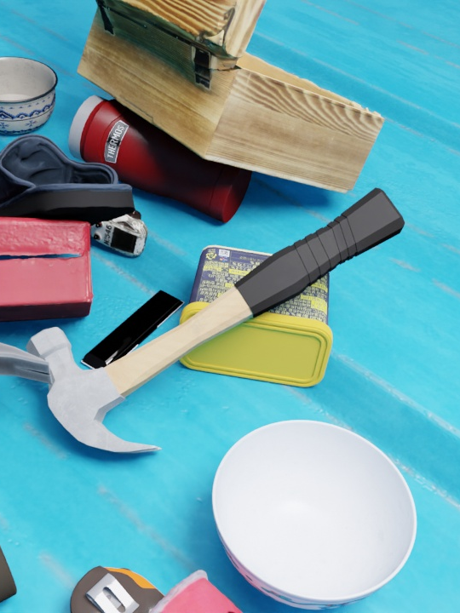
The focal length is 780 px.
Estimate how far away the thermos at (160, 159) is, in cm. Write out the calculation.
Edges: (73, 117), (240, 205)
Real span across the line of sight ≈ 21.7 cm
Apparent span = sqrt((240 - 73)^2 + (205 - 117)^2) = 189 px
Distance = focal length * real span / apparent span = 780 * 21.7 / 189 = 89.6 cm
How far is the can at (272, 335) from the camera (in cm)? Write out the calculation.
Edges: (180, 316), (328, 316)
Real span across the line of sight ≈ 13.9 cm
Apparent span = 328 - 180 = 148 px
Distance = focal length * real span / apparent span = 780 * 13.9 / 148 = 73.3 cm
